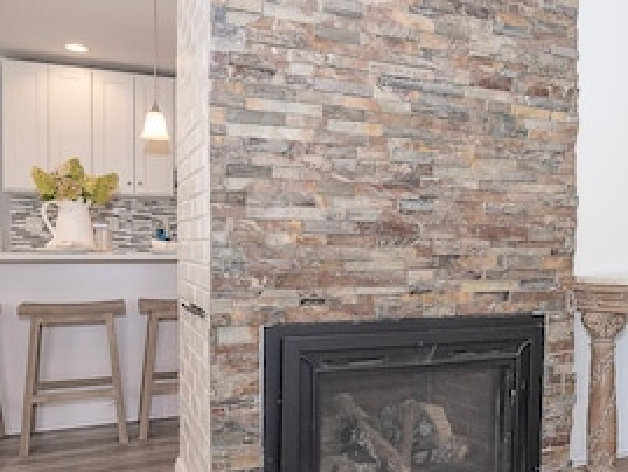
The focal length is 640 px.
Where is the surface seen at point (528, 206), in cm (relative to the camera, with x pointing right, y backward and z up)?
(82, -233, 11)

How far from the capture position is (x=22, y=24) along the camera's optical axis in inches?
198

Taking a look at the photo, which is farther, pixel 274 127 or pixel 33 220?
pixel 33 220

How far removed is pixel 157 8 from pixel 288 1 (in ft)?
9.20

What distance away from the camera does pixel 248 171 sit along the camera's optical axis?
6.52 feet

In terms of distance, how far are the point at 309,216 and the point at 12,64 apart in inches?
180

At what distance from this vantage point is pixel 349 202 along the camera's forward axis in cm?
208

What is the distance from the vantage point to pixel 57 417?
373 centimetres

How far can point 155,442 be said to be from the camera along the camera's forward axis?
3444 mm

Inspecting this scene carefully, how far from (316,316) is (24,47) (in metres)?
4.54

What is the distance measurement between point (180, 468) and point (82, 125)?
399 cm

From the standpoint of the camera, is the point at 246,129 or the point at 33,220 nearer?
the point at 246,129

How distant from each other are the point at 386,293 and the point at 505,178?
2.09 ft

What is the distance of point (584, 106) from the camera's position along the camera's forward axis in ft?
8.28

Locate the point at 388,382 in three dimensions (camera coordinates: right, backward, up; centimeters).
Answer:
(26, -212, -49)

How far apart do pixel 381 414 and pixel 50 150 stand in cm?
451

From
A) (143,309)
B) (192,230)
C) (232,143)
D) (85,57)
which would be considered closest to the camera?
(232,143)

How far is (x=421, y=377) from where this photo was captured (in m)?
2.15

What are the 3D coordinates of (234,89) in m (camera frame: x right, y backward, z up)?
(-0.22, -1.99, 0.43)

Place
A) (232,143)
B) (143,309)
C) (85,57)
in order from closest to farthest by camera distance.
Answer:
(232,143) < (143,309) < (85,57)

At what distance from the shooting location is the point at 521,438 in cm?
226

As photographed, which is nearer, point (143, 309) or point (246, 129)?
point (246, 129)

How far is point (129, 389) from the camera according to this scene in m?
3.83
